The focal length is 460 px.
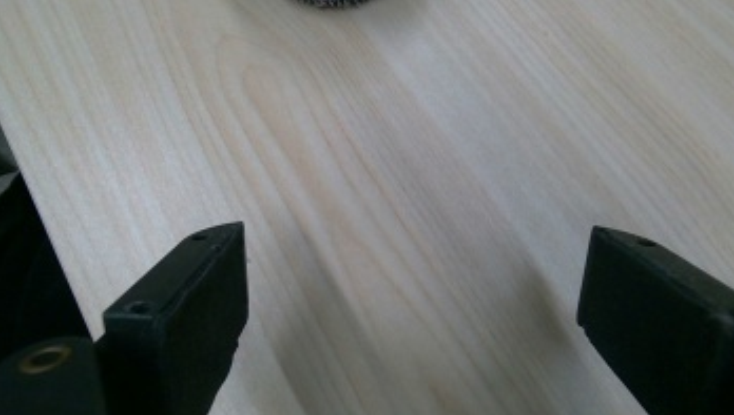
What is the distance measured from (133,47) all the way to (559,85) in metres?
0.127

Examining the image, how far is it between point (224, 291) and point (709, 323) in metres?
0.075

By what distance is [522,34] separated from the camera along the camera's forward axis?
0.440ft

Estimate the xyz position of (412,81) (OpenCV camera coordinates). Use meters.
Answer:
(0.013, -0.036, 0.132)

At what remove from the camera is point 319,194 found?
12.5 cm

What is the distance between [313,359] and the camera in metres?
0.114

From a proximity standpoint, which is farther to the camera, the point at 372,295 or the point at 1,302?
the point at 1,302

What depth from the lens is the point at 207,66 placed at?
13.8 centimetres

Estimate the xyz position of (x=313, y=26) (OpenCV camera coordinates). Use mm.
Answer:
(-16, -55, 140)

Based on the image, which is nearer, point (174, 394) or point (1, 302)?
point (174, 394)

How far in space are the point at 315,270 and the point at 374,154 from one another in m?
0.036

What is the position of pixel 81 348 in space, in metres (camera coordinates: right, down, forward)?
(-0.038, 0.019, 0.061)

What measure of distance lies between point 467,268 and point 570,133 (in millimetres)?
47

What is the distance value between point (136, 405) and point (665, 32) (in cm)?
15.7

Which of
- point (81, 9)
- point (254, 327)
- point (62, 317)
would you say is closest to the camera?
point (254, 327)

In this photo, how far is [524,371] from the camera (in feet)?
0.362

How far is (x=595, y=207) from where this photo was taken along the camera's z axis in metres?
0.119

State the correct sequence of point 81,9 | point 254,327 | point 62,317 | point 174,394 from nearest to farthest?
point 174,394, point 254,327, point 81,9, point 62,317

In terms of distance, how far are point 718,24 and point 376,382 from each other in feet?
0.455

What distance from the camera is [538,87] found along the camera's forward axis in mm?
129

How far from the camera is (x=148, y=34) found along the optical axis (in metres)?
0.142

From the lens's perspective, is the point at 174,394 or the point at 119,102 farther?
the point at 119,102

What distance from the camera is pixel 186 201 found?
12.7cm
